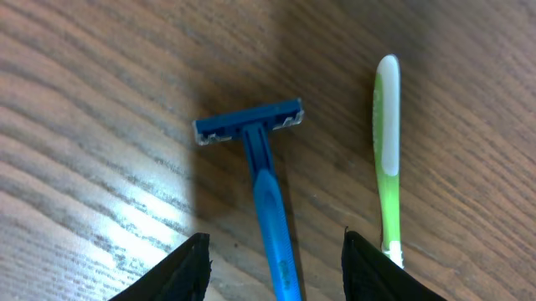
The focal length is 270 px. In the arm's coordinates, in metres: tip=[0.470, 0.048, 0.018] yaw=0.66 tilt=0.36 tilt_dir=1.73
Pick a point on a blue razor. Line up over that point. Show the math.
Blue razor: pixel (270, 188)
Going straight down, the gripper lands at: (262, 233)
Gap right in the picture ~ 0.002 m
Gap up in the picture ~ 0.019 m
Picture right, in the arm's axes = (cos(yaw), sin(yaw)) = (cos(0.66), sin(0.66)) = (0.790, 0.613)
Picture up, in the arm's axes = (-sin(yaw), cos(yaw)) = (-0.613, 0.790)
Move = gap right * picture right + gap up * picture up = 0.002 * (0.790, 0.613) + 0.019 * (-0.613, 0.790) = (-0.010, 0.016) m
Target = tip + move = (0.470, 0.048) + (-0.010, 0.016) = (0.460, 0.064) m
Length of the move = sqrt((-0.010)**2 + 0.016**2) = 0.019 m
Lined up to begin with (within 0.02 m)? 0.019 < 0.02, so yes
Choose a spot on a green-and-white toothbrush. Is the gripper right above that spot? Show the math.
Green-and-white toothbrush: pixel (387, 143)
Going straight down, the gripper lands at: (262, 233)
Gap right in the picture ~ 0.053 m
Gap up in the picture ~ 0.035 m
Picture right, in the arm's axes = (cos(yaw), sin(yaw)) = (cos(0.66), sin(0.66)) = (0.790, 0.613)
Picture up, in the arm's axes = (-sin(yaw), cos(yaw)) = (-0.613, 0.790)
Move = gap right * picture right + gap up * picture up = 0.053 * (0.790, 0.613) + 0.035 * (-0.613, 0.790) = (0.020, 0.060) m
Target = tip + move = (0.470, 0.048) + (0.020, 0.060) = (0.490, 0.108) m
Length of the move = sqrt(0.020**2 + 0.060**2) = 0.063 m
Lined up (within 0.02 m)? 0.063 >= 0.02, so no
